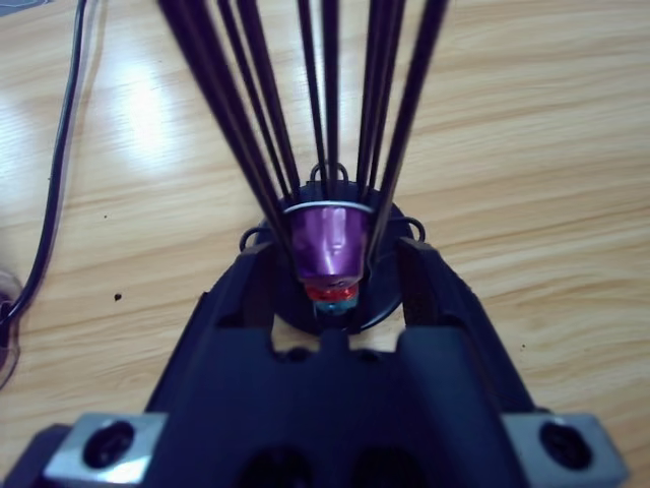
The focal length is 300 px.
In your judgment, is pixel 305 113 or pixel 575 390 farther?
pixel 305 113

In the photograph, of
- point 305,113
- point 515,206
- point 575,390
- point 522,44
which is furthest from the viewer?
point 522,44

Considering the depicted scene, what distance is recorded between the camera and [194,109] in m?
0.25

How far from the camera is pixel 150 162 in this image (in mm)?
234

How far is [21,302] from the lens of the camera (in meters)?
0.20

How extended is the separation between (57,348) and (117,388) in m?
0.05

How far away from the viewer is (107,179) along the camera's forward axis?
0.23 m

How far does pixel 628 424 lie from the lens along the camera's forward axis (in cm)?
17.1

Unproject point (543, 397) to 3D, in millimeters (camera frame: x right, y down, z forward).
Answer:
(125, 82, 178)

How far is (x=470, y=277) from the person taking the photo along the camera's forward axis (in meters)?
0.20

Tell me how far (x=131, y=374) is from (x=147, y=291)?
52mm

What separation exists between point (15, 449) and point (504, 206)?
355 millimetres

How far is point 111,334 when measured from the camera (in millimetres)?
193

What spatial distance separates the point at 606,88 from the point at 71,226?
1.462 ft

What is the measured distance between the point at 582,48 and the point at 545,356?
0.929ft

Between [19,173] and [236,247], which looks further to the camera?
[19,173]

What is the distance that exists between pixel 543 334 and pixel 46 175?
0.38m

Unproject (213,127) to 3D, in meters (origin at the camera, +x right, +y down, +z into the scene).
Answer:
(-0.096, -0.106, 0.243)

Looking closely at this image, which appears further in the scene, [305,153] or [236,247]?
[305,153]

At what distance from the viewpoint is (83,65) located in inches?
10.61

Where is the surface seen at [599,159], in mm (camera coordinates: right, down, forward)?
(206, -77, 229)

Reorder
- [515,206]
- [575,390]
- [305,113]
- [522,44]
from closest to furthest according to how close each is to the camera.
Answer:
[575,390] → [515,206] → [305,113] → [522,44]

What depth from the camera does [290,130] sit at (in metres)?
0.24
